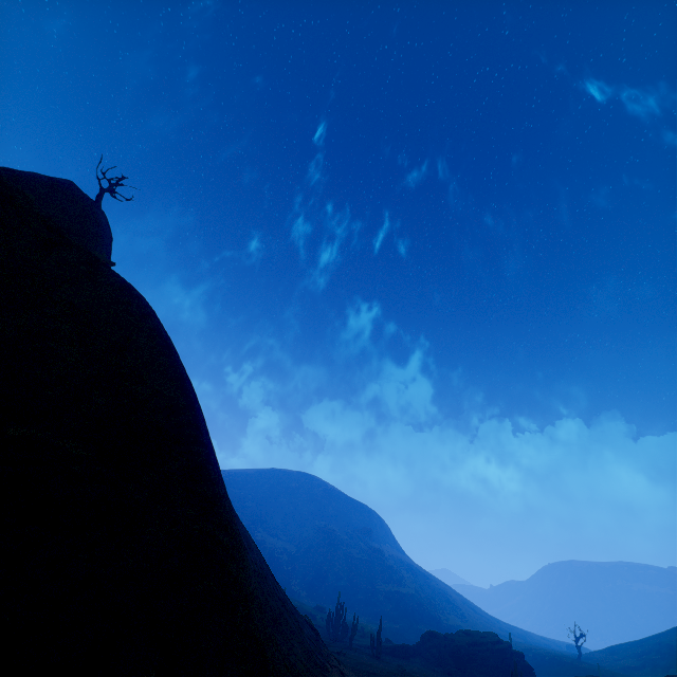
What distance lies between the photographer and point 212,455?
10438 mm

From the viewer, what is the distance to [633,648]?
73125 mm

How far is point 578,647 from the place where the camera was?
226 feet

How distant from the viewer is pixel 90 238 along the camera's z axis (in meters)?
19.0

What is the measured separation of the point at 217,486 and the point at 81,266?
920 centimetres

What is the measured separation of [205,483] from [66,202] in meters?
18.8

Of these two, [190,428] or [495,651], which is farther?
[495,651]

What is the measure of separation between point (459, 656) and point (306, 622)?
29.7 metres

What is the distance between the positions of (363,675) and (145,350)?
101ft

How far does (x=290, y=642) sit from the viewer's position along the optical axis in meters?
16.0

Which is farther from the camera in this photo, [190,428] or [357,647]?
[357,647]

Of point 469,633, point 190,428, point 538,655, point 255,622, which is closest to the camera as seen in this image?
point 255,622

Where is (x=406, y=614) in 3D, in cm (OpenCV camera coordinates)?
(1505, 6080, 7469)

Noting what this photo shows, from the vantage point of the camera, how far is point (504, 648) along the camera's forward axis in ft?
145

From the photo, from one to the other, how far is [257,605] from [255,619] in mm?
686

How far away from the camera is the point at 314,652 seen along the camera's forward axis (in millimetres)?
20000

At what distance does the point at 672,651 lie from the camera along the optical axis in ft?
218

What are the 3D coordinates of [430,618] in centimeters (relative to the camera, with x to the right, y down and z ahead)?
(2065, 6313, 7638)

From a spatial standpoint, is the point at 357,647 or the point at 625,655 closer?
the point at 357,647

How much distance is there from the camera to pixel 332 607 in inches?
2916

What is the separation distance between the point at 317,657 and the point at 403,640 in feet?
217

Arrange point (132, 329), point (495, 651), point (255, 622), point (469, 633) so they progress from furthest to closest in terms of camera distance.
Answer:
point (469, 633)
point (495, 651)
point (132, 329)
point (255, 622)

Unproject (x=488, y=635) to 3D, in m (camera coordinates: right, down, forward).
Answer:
(21.00, 41.64, 47.50)
